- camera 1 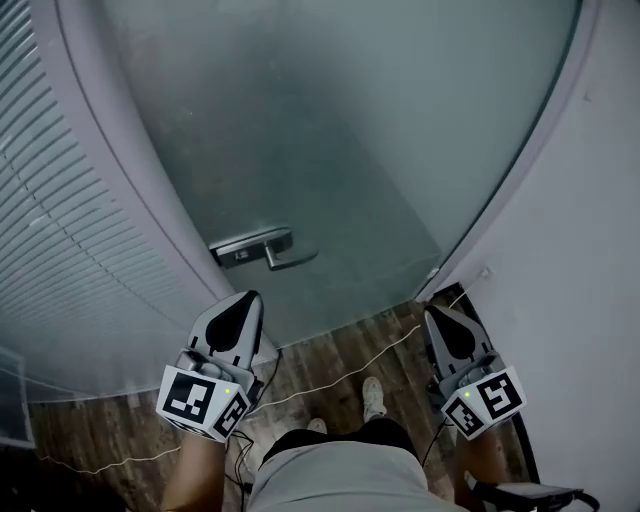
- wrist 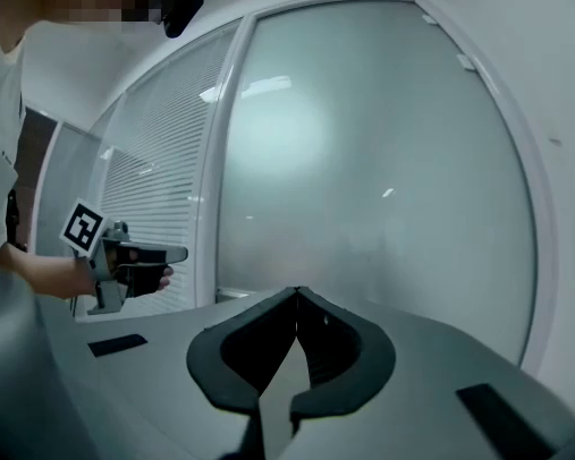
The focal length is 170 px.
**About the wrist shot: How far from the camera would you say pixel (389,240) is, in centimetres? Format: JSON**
{"value_cm": 34.7}

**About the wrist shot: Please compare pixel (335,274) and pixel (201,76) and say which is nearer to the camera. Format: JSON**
{"value": "pixel (335,274)"}

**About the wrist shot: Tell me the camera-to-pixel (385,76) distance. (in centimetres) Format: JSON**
{"value_cm": 35.1}

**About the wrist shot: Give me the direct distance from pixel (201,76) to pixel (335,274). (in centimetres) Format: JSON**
{"value_cm": 89.9}

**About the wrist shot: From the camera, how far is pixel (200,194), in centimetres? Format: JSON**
{"value_cm": 45.2}

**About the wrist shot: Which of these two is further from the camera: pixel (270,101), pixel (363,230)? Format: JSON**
{"value": "pixel (270,101)"}

